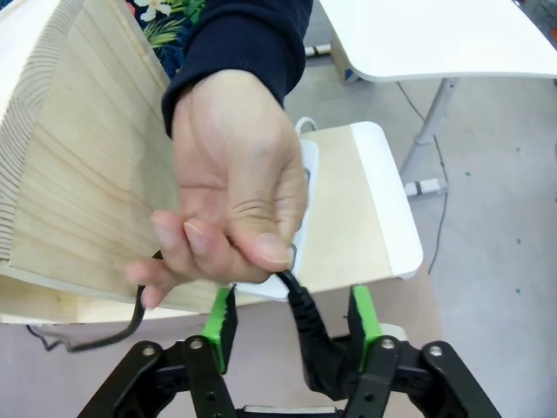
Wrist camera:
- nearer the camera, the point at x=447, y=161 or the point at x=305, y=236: the point at x=305, y=236
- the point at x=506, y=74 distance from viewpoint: 49.5 centimetres
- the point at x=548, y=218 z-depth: 120.4 centimetres
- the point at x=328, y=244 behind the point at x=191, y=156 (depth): 18.2 centimetres
